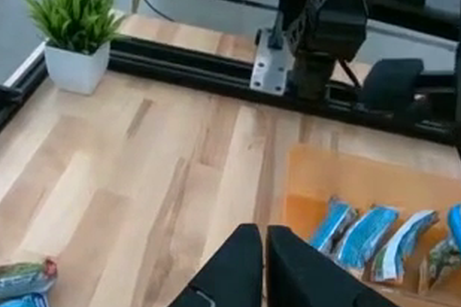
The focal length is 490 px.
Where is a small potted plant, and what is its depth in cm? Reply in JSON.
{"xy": [76, 21], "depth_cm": 57.9}
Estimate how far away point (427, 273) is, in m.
0.494
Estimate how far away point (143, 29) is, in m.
0.784
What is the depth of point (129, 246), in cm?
48.6
